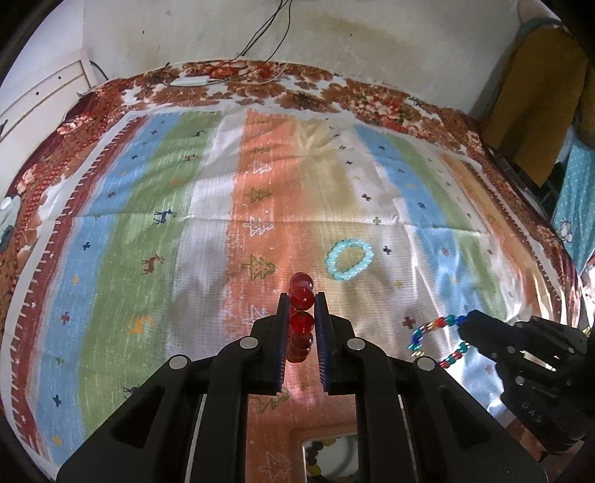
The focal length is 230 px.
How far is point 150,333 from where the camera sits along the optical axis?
195 millimetres

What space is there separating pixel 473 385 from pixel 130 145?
80.0 cm

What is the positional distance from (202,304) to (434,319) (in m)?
0.307

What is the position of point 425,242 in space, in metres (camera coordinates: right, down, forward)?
(0.223, -0.005, 0.369)

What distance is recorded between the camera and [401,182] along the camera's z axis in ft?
1.519

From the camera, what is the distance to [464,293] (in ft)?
1.059

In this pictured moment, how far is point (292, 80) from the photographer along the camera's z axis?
70.0 centimetres

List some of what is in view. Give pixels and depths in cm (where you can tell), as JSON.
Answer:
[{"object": "red bracelet", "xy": [301, 319]}, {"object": "box", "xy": [330, 457]}, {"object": "pale blue bracelet", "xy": [349, 259]}, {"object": "striped mat", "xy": [208, 207], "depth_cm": 31.9}, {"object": "floral cover", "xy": [260, 86], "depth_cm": 64.6}]

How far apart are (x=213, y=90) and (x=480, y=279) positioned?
0.913 meters

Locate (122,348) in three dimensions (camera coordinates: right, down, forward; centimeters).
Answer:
(-19.5, 11.2, 17.3)

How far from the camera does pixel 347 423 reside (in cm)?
18.4

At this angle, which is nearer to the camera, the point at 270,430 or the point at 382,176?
the point at 270,430

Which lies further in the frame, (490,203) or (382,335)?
(490,203)

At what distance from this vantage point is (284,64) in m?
0.713

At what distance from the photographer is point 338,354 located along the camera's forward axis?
0.071m

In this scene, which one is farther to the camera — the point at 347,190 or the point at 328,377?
the point at 347,190

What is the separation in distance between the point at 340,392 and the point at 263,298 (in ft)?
0.662

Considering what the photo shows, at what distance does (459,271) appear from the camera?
35.1 centimetres
